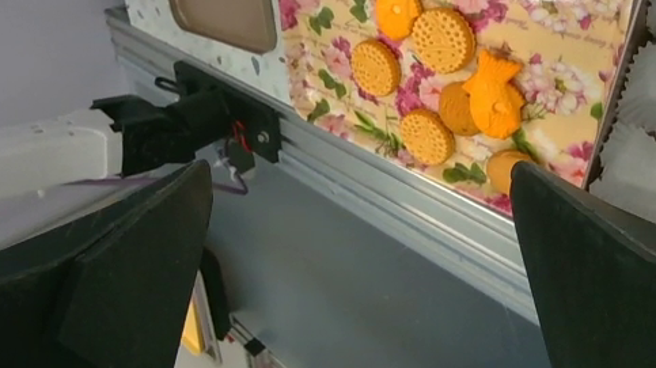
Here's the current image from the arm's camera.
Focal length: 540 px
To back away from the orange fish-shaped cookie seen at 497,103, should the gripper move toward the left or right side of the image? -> left
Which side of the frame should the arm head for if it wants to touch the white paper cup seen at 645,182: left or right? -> right
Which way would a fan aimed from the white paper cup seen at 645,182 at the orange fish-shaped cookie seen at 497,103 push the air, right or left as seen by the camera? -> left
